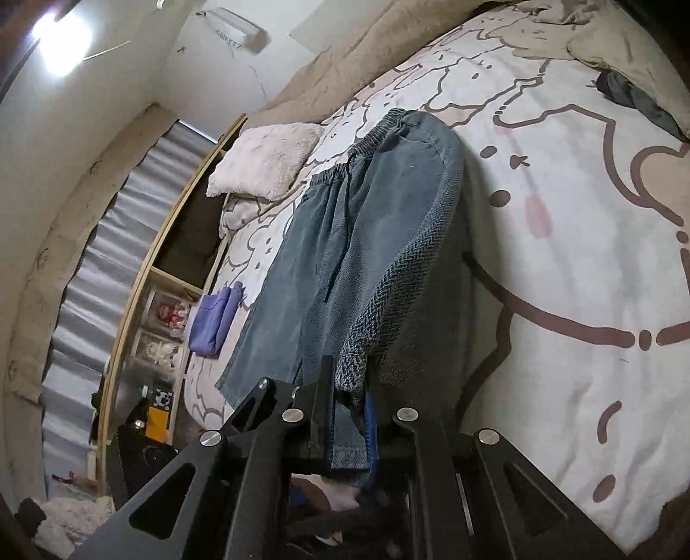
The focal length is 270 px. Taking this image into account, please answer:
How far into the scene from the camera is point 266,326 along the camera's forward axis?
467 millimetres

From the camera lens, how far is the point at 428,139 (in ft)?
1.10

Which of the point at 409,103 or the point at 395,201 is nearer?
the point at 395,201

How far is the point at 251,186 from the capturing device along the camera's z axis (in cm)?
78.8

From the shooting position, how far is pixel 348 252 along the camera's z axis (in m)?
0.35

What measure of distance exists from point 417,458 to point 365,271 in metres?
0.27

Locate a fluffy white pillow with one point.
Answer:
(268, 160)

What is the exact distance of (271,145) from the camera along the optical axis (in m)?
0.79

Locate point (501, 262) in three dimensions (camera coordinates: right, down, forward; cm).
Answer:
(13.1, -2.9, 19.8)

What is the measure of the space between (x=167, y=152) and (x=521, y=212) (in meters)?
1.67

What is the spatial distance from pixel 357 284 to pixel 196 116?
5.461ft

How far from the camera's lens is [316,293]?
355 millimetres

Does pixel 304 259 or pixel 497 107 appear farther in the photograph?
pixel 304 259

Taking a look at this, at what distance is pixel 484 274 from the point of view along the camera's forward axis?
0.678 feet

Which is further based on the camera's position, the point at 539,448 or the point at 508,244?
the point at 508,244

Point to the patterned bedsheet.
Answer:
(582, 267)

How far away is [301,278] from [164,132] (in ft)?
4.98

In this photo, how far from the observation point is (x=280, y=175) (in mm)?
779

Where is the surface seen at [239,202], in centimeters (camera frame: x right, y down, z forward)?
(-41.7, -36.2, 93.1)

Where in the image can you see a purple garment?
[214,321]
